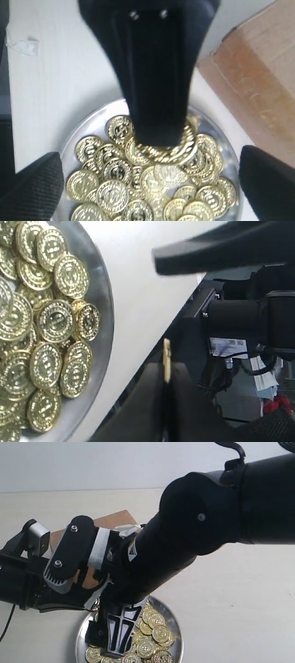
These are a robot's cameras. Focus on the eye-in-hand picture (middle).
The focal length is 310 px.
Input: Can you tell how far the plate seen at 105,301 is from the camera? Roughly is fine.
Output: ~304 mm
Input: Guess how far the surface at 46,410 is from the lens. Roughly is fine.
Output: ~257 mm
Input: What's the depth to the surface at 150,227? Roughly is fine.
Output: ~397 mm
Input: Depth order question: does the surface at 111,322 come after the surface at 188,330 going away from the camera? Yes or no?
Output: No
